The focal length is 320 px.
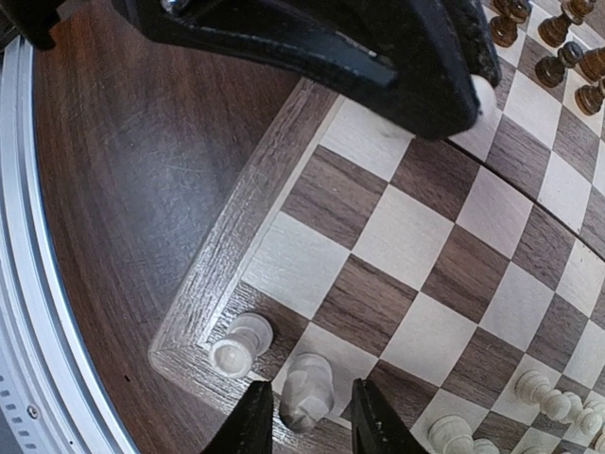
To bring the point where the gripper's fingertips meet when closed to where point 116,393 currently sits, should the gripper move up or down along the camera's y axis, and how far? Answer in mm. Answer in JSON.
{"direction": "down", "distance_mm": 41}

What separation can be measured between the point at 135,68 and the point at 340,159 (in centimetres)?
13.7

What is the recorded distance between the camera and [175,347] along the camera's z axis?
0.386ft

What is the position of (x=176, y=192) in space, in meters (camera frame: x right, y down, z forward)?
(-0.064, -0.016, 0.148)

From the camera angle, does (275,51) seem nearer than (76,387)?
Yes

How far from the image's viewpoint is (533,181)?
0.116 meters

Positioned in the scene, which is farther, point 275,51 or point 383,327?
point 383,327

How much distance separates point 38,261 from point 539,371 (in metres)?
0.278

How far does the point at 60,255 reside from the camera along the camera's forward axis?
149 mm

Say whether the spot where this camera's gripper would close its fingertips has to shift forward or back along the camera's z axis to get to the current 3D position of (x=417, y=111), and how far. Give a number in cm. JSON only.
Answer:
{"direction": "back", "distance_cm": 3.7}

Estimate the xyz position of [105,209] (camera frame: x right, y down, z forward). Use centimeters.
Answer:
(-10.9, -0.8, 14.9)

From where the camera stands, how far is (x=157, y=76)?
154mm

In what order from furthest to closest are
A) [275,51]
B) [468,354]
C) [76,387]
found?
1. [76,387]
2. [468,354]
3. [275,51]

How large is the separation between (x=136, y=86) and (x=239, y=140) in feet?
0.250

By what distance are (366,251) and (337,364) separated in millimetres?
45

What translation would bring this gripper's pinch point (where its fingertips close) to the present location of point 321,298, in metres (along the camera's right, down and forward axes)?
(0.004, -0.027, 0.025)

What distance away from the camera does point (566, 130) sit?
0.117 meters

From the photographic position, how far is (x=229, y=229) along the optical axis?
120mm

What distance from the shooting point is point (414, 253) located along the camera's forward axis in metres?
0.116

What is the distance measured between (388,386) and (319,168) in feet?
0.293

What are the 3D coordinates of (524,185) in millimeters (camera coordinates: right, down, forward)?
(93, -17, 116)

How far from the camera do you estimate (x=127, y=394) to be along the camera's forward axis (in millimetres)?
141

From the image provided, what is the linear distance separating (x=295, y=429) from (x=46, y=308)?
0.170 metres

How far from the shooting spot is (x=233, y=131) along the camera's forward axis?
0.489ft

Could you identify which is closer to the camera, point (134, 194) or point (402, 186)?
point (402, 186)

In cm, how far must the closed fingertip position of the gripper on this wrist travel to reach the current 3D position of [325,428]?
3.6

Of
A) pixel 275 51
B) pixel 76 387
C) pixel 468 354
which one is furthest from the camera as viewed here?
pixel 76 387
